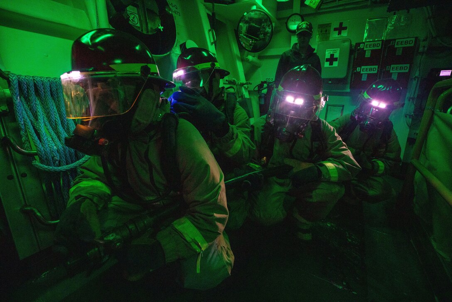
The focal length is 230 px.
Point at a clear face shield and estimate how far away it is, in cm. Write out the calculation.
Position in the image: (99, 93)
Edge pixels: (65, 99), (143, 86)
Apparent size = √((143 - 65)² + (99 - 86)²) = 79 px
Physical size ≈ 25.5 cm
Distance = focal length · physical size / apparent size = 230 · 25.5 / 79 = 74.2 cm
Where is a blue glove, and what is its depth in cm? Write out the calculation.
Position in the image: (199, 111)
Edge pixels: (173, 93), (227, 131)
Apparent size = √((227 - 173)² + (131 - 93)²) = 66 px
Physical size ≈ 30.6 cm
Distance = focal length · physical size / apparent size = 230 · 30.6 / 66 = 106.6 cm
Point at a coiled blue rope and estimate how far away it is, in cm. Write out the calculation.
Position in the image: (47, 134)
Edge pixels: (30, 77), (65, 208)
Apparent size = √((65 - 30)² + (208 - 77)²) = 136 px
Physical size ≈ 60.3 cm
Distance = focal length · physical size / apparent size = 230 · 60.3 / 136 = 102.0 cm
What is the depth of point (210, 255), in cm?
88.2
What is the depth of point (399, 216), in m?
1.421
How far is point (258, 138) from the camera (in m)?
1.454
